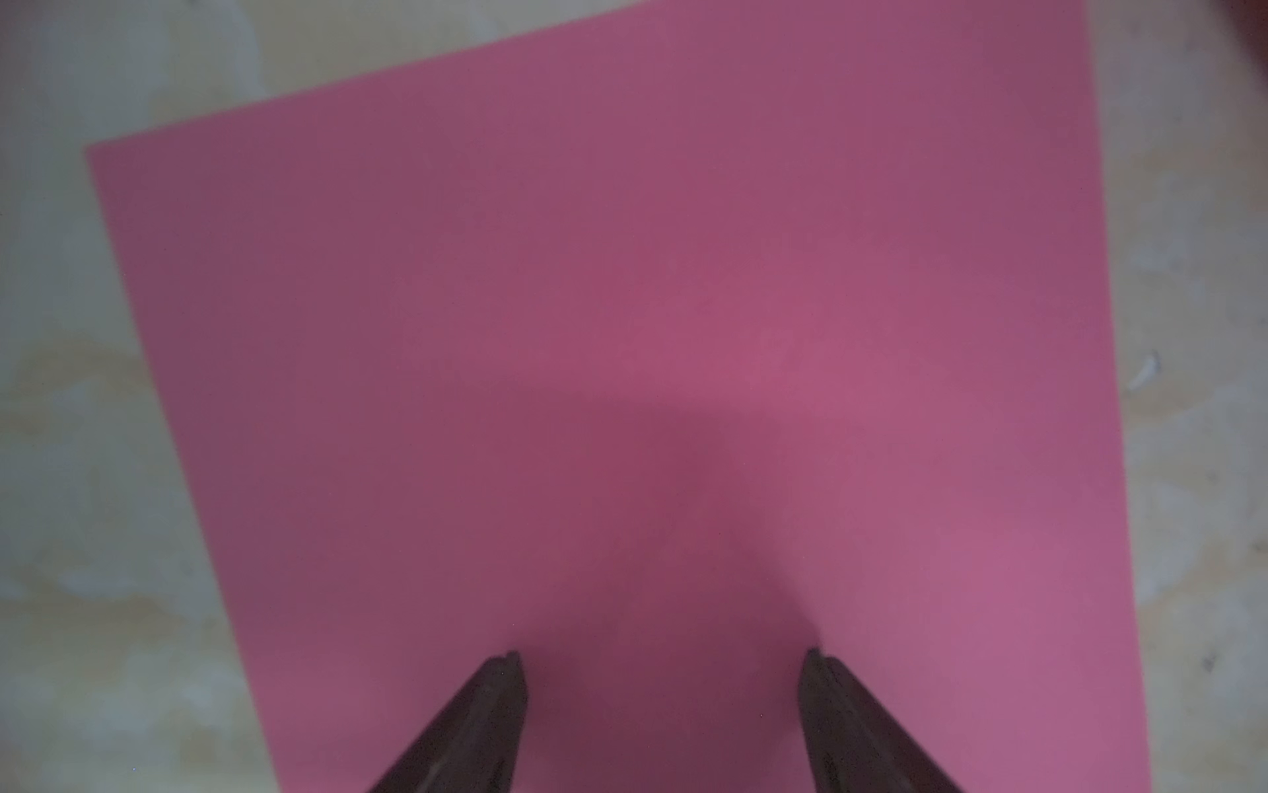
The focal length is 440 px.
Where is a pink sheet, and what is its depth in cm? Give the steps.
Pixel: (623, 318)
Edges: (181, 455), (1112, 379)
Apparent size = sqrt((1112 - 181)**2 + (455 - 379)**2) = 934 px
Real size ~ 18.2 cm
Distance from the camera = focal length * real size / apparent size = 440 * 18.2 / 934 = 8.6 cm
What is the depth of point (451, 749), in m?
0.066
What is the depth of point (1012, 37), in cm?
7.9
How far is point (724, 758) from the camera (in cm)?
9.3
